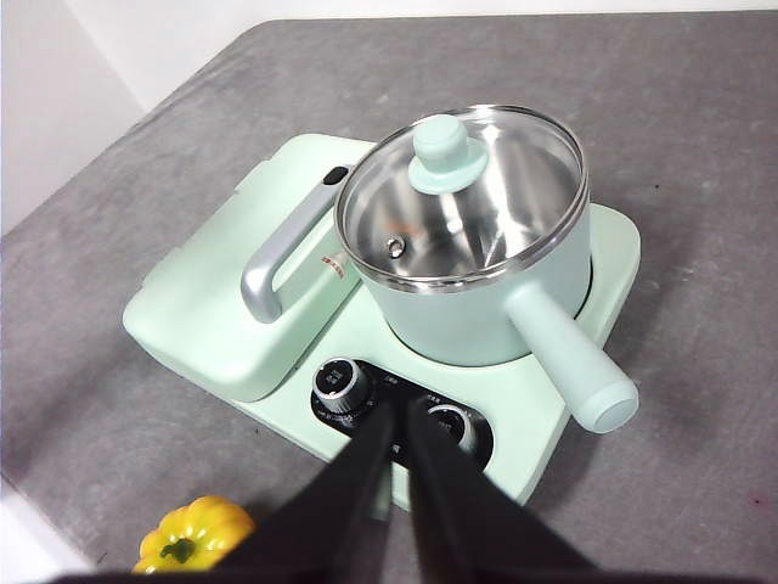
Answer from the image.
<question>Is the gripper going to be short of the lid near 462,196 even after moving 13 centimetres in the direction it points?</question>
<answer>Yes</answer>
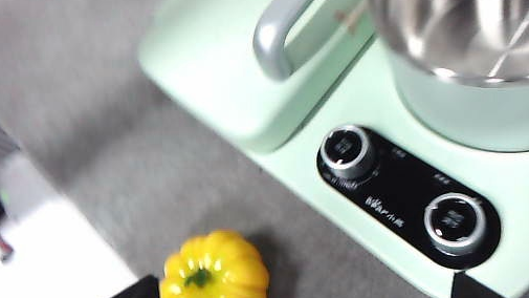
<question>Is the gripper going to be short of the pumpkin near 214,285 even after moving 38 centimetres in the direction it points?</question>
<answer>No</answer>
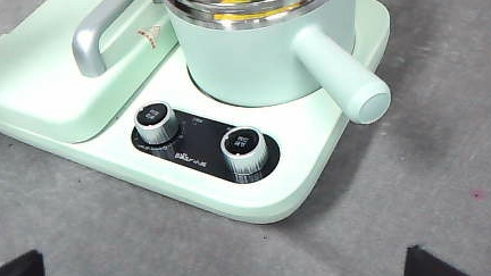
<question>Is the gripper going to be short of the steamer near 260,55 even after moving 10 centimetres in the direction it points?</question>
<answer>Yes</answer>
